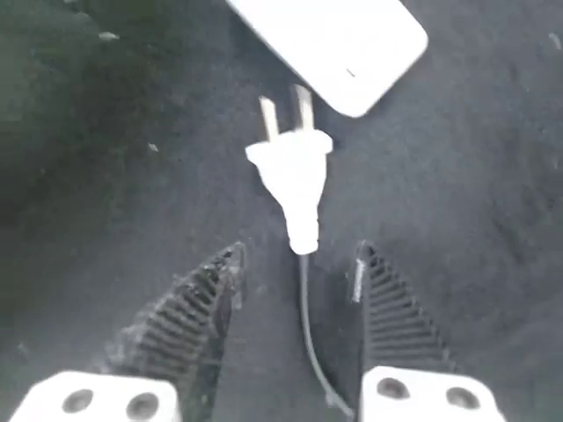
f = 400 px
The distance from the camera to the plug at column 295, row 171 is 0.128 metres.
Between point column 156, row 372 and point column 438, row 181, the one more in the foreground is point column 156, row 372.
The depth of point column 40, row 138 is 0.128 metres.
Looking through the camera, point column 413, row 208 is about 0.135 metres away.
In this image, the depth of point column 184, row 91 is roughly 0.125 metres.
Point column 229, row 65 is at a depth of 0.123 metres.
